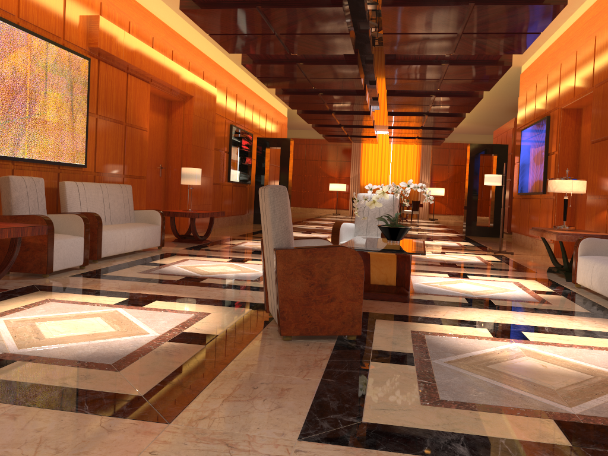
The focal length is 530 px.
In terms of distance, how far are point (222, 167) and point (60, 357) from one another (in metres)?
10.2

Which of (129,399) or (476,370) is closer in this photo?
(129,399)

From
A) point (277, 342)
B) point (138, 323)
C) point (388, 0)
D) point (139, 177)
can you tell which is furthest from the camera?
point (139, 177)

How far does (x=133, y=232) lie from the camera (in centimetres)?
689

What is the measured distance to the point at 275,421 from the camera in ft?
6.89

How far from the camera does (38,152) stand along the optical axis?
6052mm

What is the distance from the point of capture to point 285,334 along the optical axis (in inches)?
126

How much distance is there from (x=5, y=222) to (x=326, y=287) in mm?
3489

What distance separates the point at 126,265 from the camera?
20.0 feet

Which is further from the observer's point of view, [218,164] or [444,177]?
[444,177]

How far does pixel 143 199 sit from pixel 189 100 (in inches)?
101

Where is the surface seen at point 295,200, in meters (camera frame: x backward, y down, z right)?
(-26.74, -0.30, -0.44)

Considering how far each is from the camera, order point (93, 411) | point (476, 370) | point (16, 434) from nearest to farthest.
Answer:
point (16, 434) → point (93, 411) → point (476, 370)

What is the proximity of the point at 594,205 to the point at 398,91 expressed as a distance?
5.66 metres

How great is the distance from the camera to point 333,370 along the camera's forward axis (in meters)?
2.75

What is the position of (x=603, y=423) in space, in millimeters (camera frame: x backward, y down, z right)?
(-2233, 920, 1271)

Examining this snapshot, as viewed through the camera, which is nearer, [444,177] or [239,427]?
[239,427]

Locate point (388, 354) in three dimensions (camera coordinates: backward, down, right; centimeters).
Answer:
(-307, 86, 49)

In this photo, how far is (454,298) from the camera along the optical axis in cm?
493

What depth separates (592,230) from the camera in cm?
743

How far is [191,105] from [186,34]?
1.40 m

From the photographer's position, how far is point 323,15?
692cm

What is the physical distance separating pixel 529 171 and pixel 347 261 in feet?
29.0
